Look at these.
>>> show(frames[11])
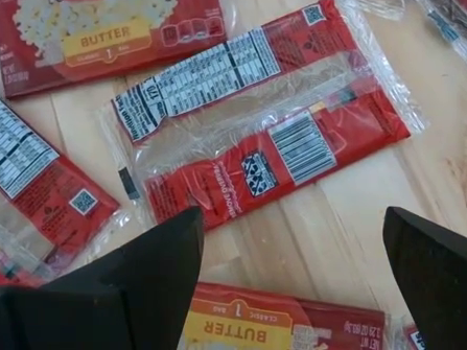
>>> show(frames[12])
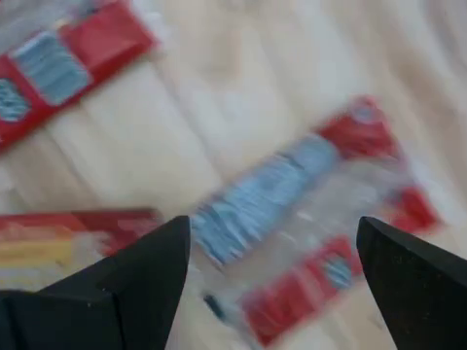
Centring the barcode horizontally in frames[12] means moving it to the right.
